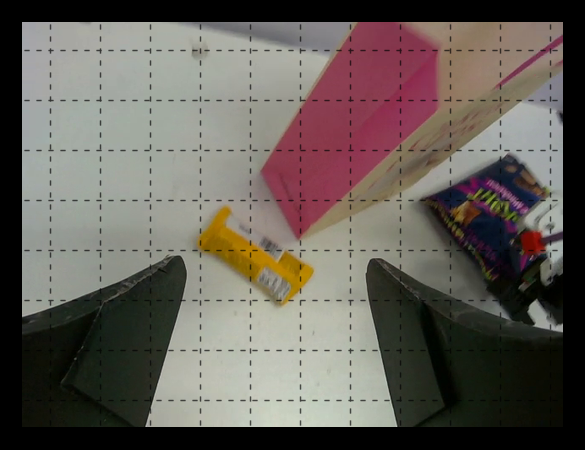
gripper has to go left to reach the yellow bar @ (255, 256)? yes
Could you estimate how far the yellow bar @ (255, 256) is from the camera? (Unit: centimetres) 38.5 centimeters
